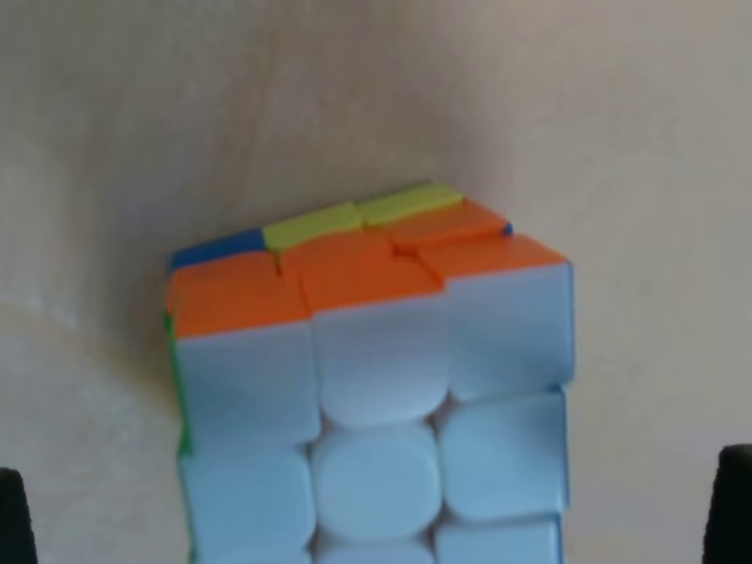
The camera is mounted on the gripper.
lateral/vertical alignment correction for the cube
Roughly 0.0 centimeters to the right and 1.5 centimeters up.
